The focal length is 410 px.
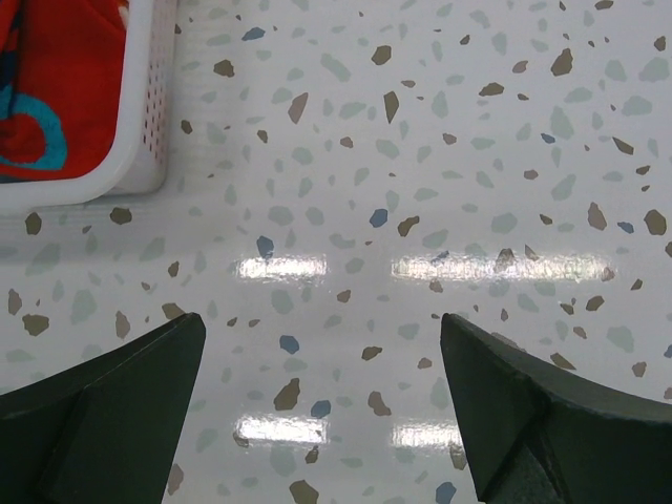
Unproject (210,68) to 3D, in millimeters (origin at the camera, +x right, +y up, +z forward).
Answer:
(-111, 156, 341)

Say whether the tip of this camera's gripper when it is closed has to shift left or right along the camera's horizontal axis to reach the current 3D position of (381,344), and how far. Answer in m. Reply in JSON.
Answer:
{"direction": "right", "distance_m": 0.036}

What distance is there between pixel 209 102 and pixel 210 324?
0.181 metres

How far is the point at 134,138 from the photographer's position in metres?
0.222

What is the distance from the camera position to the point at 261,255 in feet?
1.023

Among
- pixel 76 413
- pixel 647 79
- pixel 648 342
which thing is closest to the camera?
pixel 76 413

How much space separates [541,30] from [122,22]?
322mm

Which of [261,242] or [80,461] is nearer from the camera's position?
[80,461]

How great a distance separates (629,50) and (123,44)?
383mm

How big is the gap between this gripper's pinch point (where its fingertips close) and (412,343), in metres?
0.159

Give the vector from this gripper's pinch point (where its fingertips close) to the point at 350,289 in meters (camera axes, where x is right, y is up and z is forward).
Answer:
(0.014, -0.001, 0.154)

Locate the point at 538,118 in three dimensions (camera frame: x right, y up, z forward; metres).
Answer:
(0.149, 0.105, 0.310)

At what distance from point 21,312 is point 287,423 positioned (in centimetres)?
23.1

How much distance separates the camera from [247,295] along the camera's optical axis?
308 mm

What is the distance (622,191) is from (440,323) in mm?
165

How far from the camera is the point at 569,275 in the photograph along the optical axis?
0.290 m

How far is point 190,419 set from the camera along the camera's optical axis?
0.297 metres

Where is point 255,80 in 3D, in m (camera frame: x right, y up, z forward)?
(-0.072, 0.144, 0.336)

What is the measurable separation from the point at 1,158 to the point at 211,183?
0.495 feet

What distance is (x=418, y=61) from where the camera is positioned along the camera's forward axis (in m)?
0.326

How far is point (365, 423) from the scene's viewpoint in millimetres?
286

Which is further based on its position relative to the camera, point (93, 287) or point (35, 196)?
point (93, 287)

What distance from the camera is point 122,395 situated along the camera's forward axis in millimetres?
92

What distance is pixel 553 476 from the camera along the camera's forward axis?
7.2cm

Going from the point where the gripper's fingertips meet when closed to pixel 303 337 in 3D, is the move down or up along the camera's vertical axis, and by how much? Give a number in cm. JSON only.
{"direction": "down", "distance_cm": 3.6}

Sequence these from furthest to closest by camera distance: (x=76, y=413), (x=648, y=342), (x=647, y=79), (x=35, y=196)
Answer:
(x=647, y=79)
(x=648, y=342)
(x=35, y=196)
(x=76, y=413)

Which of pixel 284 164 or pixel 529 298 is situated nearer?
pixel 529 298
